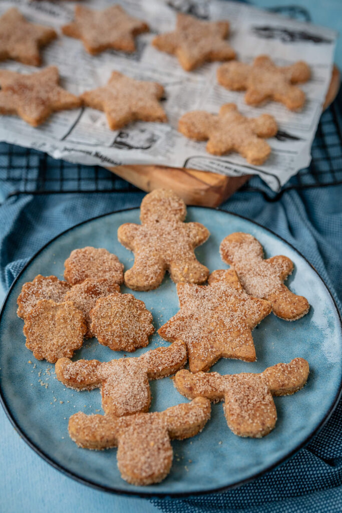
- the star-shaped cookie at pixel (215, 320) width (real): 5.6 cm
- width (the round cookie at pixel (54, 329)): 3.7 cm
